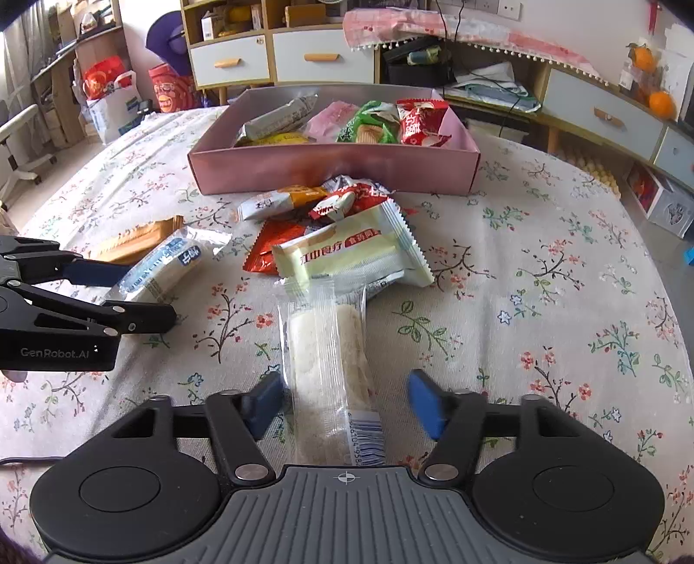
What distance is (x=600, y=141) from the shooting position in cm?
73.4

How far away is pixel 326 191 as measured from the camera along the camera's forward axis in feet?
0.81

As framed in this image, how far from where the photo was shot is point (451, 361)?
0.560ft

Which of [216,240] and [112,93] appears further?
[112,93]

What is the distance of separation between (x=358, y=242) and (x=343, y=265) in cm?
1.9

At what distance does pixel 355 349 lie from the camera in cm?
15.5

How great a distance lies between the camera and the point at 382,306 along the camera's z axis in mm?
195

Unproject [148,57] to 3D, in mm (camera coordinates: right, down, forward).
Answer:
(-1088, -1324, 1139)

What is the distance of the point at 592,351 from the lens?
0.551 feet

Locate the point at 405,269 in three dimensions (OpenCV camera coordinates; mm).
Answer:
(35, -18, 192)

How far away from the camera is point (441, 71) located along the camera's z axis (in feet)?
2.62

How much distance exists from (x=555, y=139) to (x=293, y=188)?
1062 millimetres

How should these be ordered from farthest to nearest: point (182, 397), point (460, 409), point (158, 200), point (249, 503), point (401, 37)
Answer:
point (401, 37)
point (158, 200)
point (182, 397)
point (460, 409)
point (249, 503)

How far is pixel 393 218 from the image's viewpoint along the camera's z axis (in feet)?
0.68

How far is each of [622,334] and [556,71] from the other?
94.8cm

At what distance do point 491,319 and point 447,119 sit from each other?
0.25 meters

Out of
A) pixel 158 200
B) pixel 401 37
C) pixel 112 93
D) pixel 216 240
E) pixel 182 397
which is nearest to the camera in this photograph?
pixel 182 397

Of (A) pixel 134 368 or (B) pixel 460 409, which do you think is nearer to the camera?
(B) pixel 460 409

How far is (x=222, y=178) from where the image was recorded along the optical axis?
25.7 centimetres

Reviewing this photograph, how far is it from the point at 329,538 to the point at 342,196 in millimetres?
200

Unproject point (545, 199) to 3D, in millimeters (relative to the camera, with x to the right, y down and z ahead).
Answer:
(200, -101, 272)

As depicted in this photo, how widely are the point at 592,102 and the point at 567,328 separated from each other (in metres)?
1.00
